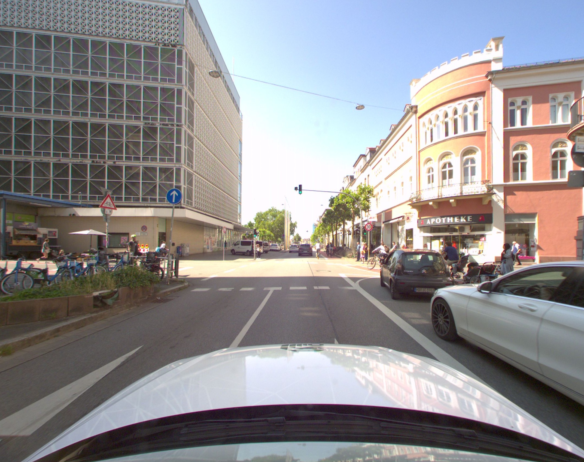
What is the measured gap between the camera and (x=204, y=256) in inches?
1203

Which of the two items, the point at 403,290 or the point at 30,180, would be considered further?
the point at 30,180

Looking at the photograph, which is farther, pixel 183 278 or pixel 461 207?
pixel 461 207

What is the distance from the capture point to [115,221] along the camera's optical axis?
25132 mm

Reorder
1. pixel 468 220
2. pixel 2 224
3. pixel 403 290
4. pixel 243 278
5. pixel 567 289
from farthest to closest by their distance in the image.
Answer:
pixel 2 224
pixel 468 220
pixel 243 278
pixel 403 290
pixel 567 289

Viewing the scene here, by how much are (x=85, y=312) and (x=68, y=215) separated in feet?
83.8

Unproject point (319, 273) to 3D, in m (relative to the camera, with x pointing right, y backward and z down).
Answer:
(1.41, -13.36, 2.15)

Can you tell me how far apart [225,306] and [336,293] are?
131 inches

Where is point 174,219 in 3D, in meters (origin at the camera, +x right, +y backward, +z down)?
(-12.33, -28.24, -1.16)

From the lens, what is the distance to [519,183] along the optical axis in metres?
18.8

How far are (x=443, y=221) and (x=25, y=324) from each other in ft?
77.0

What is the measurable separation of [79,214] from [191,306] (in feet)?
82.3

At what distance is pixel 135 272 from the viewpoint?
725cm

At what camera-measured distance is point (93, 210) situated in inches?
981

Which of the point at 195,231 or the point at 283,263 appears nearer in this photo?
the point at 283,263

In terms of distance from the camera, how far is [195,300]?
24.7 feet

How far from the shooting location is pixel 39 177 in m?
27.0

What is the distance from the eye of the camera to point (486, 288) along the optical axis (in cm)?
334

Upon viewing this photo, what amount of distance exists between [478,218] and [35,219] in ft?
124

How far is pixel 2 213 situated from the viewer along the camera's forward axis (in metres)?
22.4

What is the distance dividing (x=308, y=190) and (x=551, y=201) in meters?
17.8

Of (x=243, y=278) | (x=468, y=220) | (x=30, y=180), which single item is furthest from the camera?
(x=30, y=180)

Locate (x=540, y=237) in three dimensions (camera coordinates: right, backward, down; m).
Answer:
(17.72, -18.34, 0.43)
